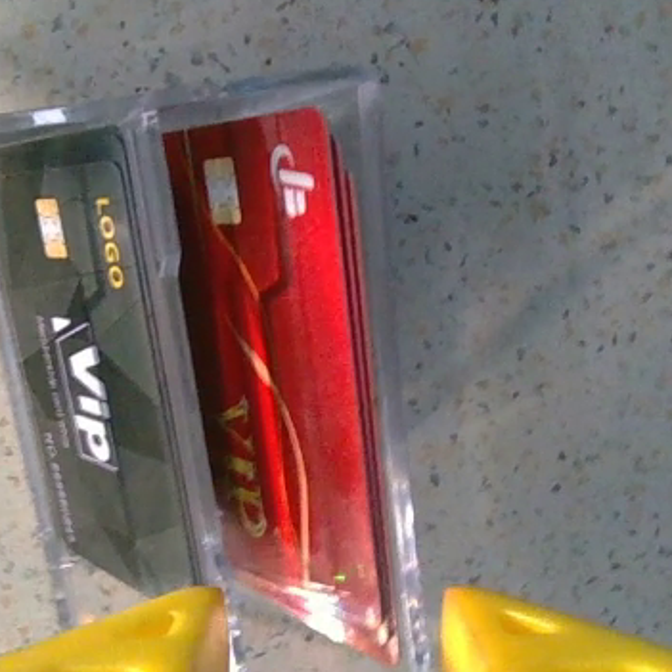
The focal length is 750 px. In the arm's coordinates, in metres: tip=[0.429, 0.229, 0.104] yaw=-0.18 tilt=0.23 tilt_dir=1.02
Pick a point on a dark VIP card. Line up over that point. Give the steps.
Dark VIP card: pixel (79, 381)
Spot straight below the gripper: (314, 498)
Error right in the image ≈ -0.044 m
Error up in the image ≈ 0.014 m
Image right, in the arm's axes = (cos(yaw), sin(yaw)) = (cos(-0.18), sin(-0.18)) = (0.984, -0.179)
Image up, in the arm's axes = (-sin(yaw), cos(yaw)) = (0.179, 0.984)
Move = error right · image right + error up · image up = -0.044 · (0.984, -0.179) + 0.014 · (0.179, 0.984) = (-0.041, 0.022) m
Target = tip + move = (0.429, 0.229) + (-0.041, 0.022) = (0.388, 0.251) m
Distance to move = √((-0.041)² + 0.022²) = 0.047 m
Already lined up (within 0.02 m)? 0.047 ≥ 0.02, so no
